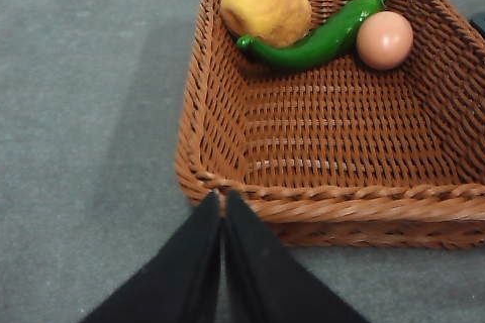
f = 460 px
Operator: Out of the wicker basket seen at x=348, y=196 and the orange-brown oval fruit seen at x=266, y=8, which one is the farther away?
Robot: The orange-brown oval fruit.
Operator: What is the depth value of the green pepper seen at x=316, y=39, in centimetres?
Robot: 37.9 cm.
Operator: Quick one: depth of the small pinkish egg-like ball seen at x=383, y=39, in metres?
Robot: 0.357 m.
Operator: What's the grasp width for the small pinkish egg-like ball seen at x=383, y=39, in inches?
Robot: 1.8 in.
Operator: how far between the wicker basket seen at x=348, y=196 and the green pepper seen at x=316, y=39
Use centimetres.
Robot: 20.5 cm.
